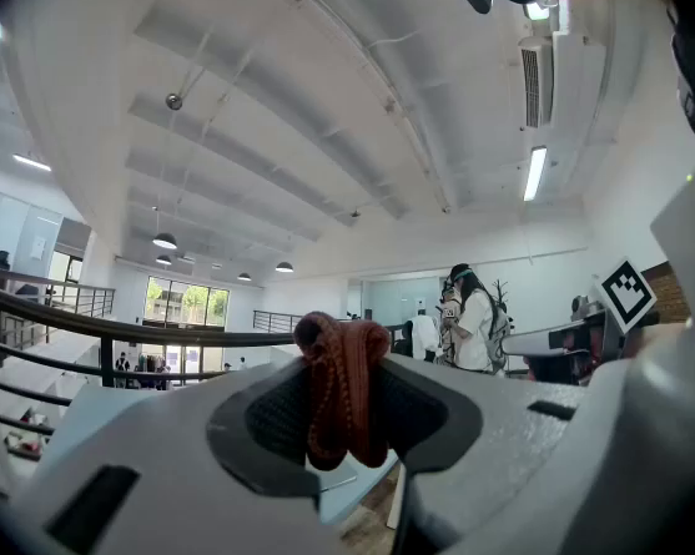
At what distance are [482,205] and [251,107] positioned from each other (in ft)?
15.08

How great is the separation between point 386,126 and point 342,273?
357.8cm

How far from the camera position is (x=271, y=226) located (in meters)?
4.87

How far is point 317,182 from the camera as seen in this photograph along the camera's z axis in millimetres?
3521

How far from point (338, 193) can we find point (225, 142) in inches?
96.46

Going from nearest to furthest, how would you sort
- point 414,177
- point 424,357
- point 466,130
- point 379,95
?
point 424,357 → point 379,95 → point 466,130 → point 414,177

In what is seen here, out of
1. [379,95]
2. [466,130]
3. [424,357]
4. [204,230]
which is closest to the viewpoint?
[424,357]

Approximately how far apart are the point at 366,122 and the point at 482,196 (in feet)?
9.43

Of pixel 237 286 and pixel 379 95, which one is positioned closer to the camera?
pixel 379 95

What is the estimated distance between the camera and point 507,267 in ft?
9.85

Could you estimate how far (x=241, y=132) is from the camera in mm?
2202

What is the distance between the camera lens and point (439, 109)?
1.72 meters

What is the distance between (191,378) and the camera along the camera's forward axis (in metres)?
0.75

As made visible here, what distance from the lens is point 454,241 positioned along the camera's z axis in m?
3.67

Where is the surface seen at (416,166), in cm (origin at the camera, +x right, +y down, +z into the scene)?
(122.3, -192.2, 288.4)

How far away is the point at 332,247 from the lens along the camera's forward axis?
5382mm

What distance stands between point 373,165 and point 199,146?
3060 mm

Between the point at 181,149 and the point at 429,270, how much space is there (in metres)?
5.42

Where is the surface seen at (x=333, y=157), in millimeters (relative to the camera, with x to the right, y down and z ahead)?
(-199, -1855, 2581)

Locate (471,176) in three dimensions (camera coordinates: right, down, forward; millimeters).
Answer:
(2276, -1794, 2822)

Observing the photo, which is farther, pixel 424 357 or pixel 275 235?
pixel 275 235

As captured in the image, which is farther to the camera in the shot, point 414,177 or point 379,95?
point 414,177

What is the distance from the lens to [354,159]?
2839 mm
